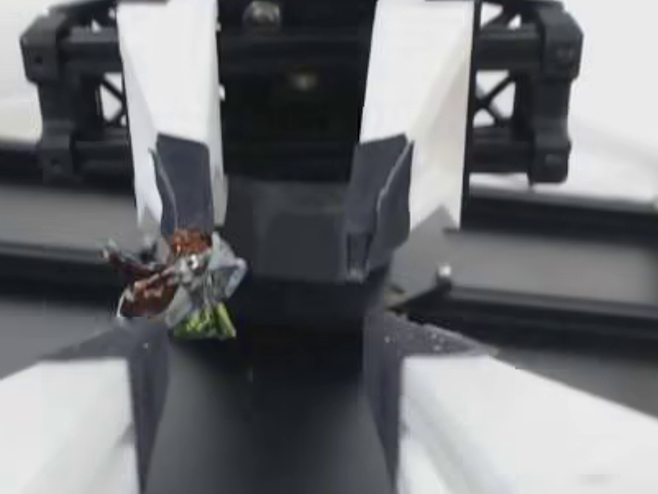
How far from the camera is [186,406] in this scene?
557mm

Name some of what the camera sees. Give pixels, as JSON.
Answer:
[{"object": "candy", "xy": [176, 279]}]

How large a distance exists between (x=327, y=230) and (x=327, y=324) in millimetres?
56

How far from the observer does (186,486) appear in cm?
50.0

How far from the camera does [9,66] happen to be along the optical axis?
2.925ft

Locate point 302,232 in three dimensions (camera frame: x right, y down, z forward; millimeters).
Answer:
(-16, -9, 627)

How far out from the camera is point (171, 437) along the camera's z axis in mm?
532

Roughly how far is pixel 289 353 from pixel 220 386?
0.053 m

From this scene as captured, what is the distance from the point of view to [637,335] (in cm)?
66.3

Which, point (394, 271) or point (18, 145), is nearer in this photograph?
point (394, 271)

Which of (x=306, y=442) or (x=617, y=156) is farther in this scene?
(x=617, y=156)

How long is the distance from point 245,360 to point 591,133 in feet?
1.347

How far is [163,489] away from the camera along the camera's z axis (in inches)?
19.55

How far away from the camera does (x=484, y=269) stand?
2.384 feet

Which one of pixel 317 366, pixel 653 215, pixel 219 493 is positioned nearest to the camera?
pixel 219 493

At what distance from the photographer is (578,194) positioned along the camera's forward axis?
32.52 inches

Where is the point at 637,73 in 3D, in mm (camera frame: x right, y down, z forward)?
(243, -137, 841)

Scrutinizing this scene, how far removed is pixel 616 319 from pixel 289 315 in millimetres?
207
